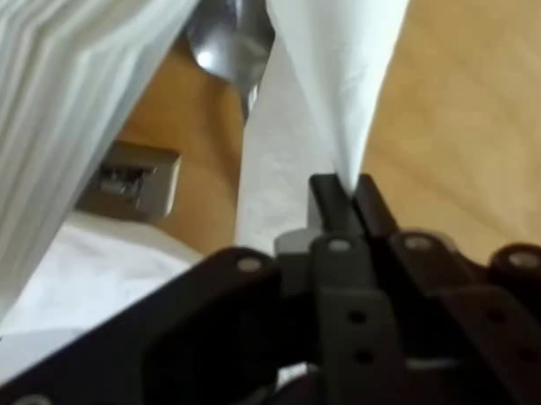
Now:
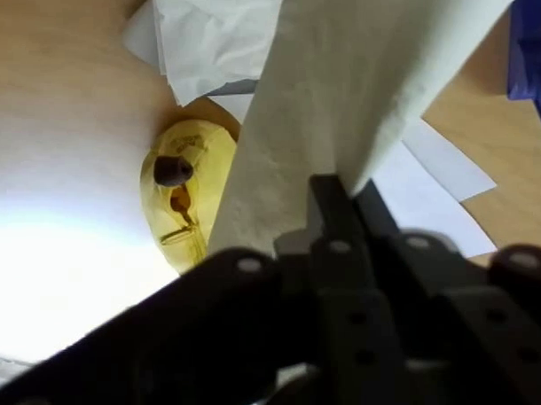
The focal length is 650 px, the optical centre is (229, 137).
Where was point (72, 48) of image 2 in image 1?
out of view
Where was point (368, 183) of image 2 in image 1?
on the gripper
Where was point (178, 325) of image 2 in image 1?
on the gripper
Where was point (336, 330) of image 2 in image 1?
on the gripper
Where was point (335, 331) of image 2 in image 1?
on the gripper
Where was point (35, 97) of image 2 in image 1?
out of view
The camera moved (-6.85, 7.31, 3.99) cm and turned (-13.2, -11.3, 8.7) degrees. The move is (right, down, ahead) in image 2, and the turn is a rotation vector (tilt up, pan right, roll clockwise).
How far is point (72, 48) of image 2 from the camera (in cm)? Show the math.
Same point in image 1: out of view, so can't triangulate
Depth ≈ 40.1 cm
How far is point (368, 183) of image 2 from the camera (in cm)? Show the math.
Same point in image 1: it moves with the camera, so can't triangulate
Depth ≈ 15.8 cm
